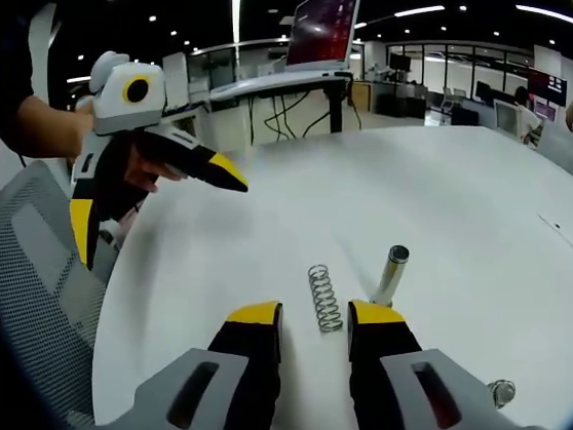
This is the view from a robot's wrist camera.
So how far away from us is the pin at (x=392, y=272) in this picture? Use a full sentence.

The pin at (x=392, y=272) appears at a camera distance of 10.6 centimetres.

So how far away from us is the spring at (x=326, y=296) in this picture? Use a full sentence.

The spring at (x=326, y=296) appears at a camera distance of 14.5 centimetres.

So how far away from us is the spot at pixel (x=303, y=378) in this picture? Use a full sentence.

The spot at pixel (x=303, y=378) appears at a camera distance of 10.3 centimetres.

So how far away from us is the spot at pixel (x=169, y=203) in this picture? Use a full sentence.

The spot at pixel (x=169, y=203) appears at a camera distance of 29.6 centimetres.

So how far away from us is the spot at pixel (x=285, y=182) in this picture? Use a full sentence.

The spot at pixel (x=285, y=182) appears at a camera distance of 30.5 centimetres.

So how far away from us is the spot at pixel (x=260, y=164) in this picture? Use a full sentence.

The spot at pixel (x=260, y=164) appears at a camera distance of 37.2 centimetres.

